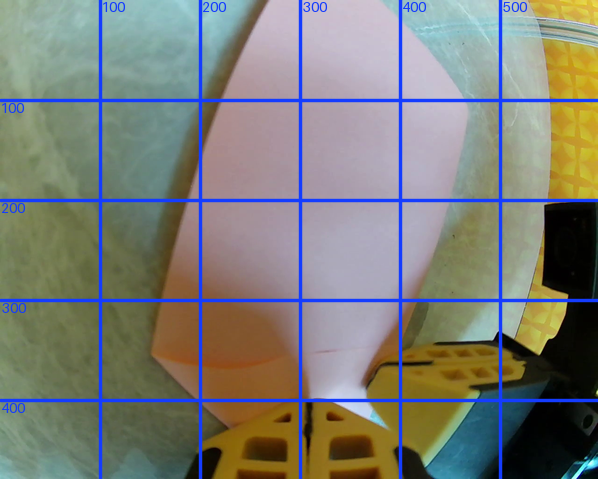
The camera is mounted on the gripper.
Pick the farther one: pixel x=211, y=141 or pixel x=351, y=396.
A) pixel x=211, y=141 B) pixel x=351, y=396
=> B
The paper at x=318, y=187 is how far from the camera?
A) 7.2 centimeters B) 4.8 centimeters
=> A
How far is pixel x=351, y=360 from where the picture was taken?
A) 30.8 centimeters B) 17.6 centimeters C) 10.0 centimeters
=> C
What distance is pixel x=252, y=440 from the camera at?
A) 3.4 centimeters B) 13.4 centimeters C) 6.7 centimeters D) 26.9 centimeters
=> C
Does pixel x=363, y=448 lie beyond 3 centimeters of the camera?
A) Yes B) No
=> A
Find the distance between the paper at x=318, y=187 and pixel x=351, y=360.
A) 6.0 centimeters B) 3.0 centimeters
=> A
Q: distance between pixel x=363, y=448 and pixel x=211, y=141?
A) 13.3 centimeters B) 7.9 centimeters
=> B
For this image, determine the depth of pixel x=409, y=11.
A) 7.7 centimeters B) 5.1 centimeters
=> A
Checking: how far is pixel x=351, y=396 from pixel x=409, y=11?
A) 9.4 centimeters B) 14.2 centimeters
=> B
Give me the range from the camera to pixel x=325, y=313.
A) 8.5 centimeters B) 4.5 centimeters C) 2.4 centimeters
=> A
